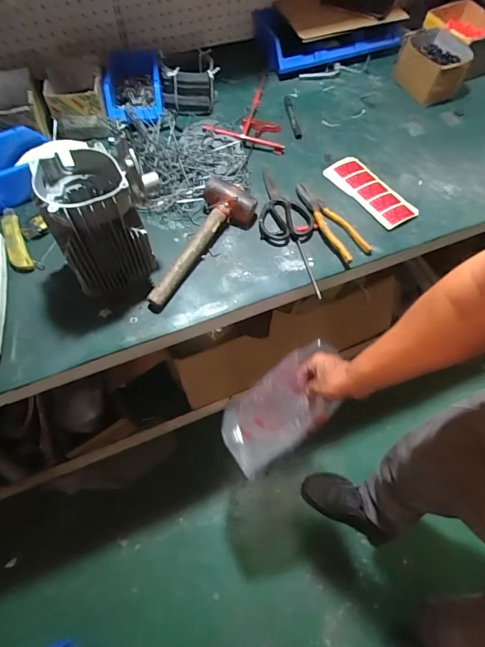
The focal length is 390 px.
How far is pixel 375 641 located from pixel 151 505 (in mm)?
690

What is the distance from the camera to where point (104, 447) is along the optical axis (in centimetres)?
112.2

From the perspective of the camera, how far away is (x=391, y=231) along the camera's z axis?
746mm

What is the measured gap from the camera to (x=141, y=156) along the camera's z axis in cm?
71.8

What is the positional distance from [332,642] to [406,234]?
103.1 cm

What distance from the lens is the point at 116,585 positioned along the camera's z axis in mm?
1068

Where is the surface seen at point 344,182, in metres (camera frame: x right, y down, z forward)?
(0.210, -0.290, 0.805)

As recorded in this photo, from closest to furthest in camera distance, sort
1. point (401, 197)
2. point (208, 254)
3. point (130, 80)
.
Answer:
1. point (208, 254)
2. point (401, 197)
3. point (130, 80)

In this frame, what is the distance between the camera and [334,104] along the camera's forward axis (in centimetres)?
94.9

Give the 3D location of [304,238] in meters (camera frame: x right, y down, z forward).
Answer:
(0.116, -0.158, 0.725)

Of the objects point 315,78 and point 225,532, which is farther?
point 225,532

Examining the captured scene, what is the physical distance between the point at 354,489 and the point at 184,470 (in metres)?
0.51

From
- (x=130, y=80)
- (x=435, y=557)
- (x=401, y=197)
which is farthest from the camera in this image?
(x=435, y=557)

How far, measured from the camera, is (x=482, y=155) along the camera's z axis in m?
0.87

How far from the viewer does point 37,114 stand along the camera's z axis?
2.577 ft

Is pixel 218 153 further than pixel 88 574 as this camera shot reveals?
No

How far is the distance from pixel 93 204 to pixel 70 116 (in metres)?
0.45

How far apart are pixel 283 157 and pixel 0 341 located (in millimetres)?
648

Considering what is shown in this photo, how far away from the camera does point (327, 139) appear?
0.87 metres

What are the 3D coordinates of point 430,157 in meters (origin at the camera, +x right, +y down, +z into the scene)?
(0.413, -0.364, 0.856)

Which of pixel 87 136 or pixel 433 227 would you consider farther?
pixel 87 136

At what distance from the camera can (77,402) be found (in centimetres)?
107.1

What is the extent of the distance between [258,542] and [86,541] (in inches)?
19.28
